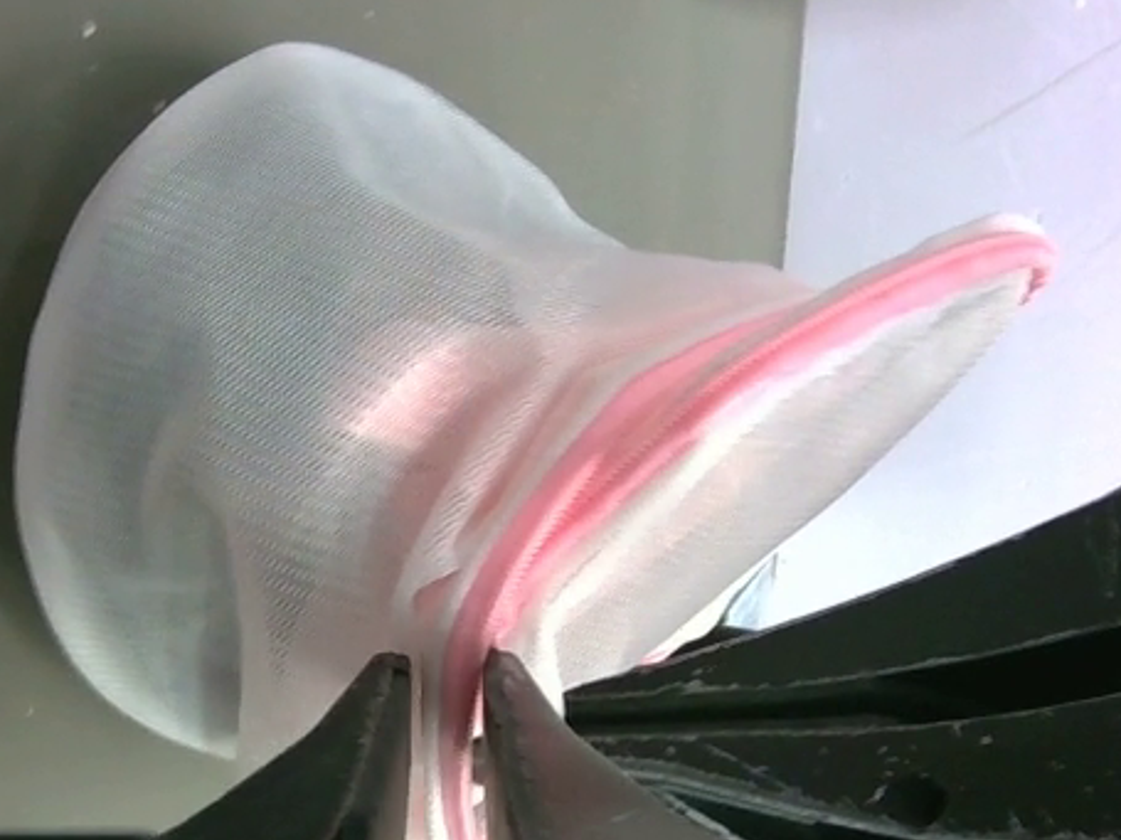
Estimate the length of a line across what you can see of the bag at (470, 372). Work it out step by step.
Real size ≈ 12.5 cm
Opposite edges: (175, 105), (721, 599)
Size in the image = √((721 - 175)² + (599 - 105)²) = 736 px
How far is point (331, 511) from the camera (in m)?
0.146
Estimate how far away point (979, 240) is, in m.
0.141
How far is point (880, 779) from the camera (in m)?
0.146
